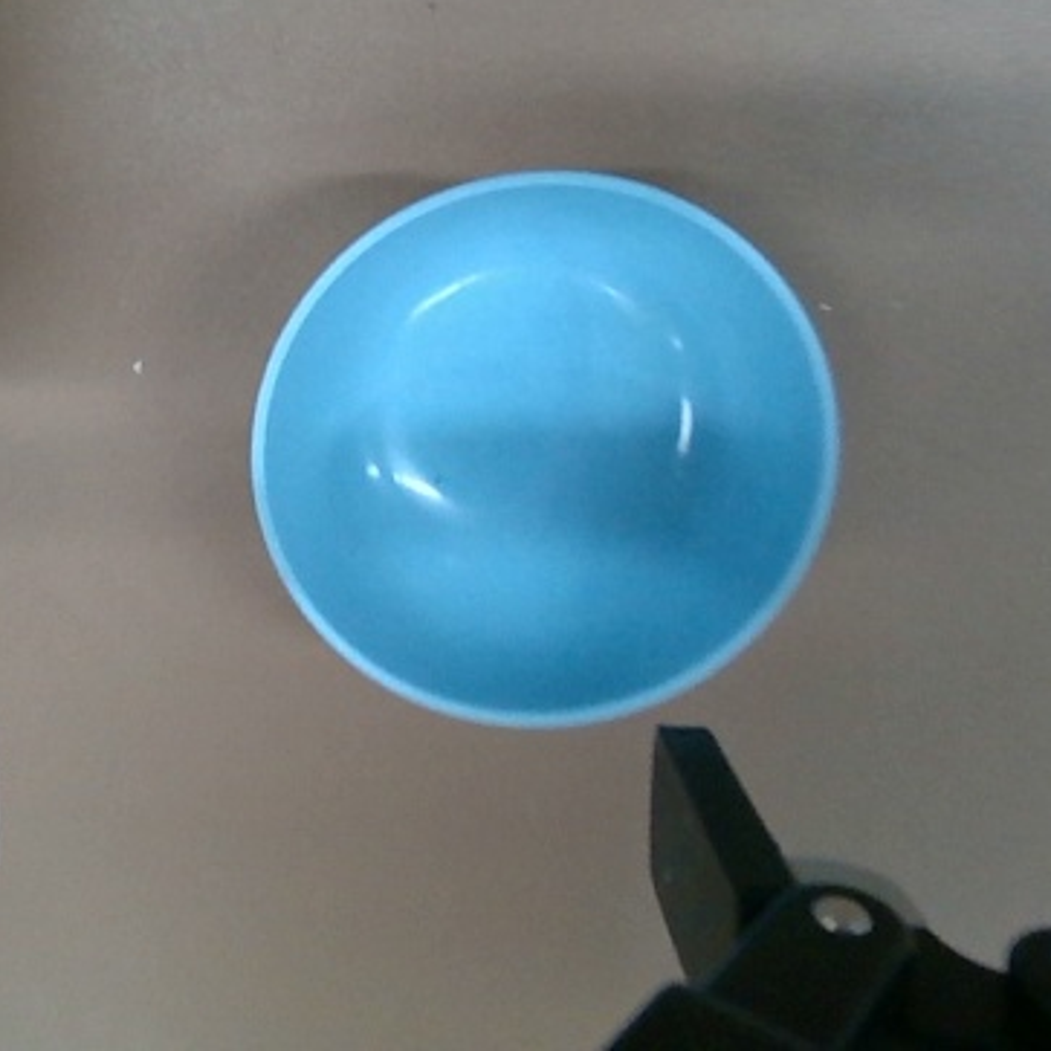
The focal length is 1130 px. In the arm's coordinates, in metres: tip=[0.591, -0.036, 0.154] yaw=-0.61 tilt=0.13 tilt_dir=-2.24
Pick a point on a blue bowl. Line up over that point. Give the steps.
Blue bowl: pixel (545, 415)
Going straight down, the gripper lands at: (353, 514)
Error right in the picture ≈ 0.050 m
Error up in the picture ≈ 0.021 m
Picture right, in the arm's axes = (cos(yaw), sin(yaw)) = (cos(-0.61), sin(-0.61)) = (0.820, -0.573)
Picture up, in the arm's axes = (-sin(yaw), cos(yaw)) = (0.573, 0.820)
Move = error right * picture right + error up * picture up = 0.050 * (0.820, -0.573) + 0.021 * (0.573, 0.820) = (0.053, -0.011) m
Target = tip + move = (0.591, -0.036) + (0.053, -0.011) = (0.644, -0.047) m
Distance to move = sqrt(0.053^2 + (-0.011)^2) = 0.054 m
Lined up before moving (within 0.02 m)? 0.054 >= 0.02, so no
